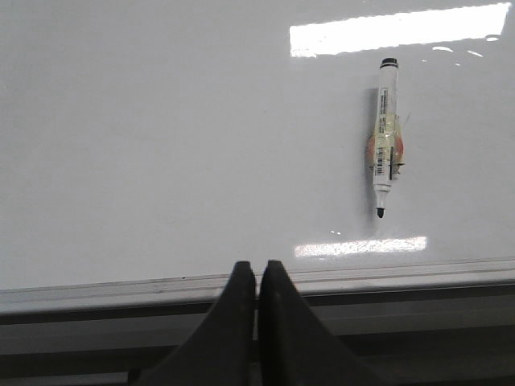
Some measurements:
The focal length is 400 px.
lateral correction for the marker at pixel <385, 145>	right
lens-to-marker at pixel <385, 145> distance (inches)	12.8
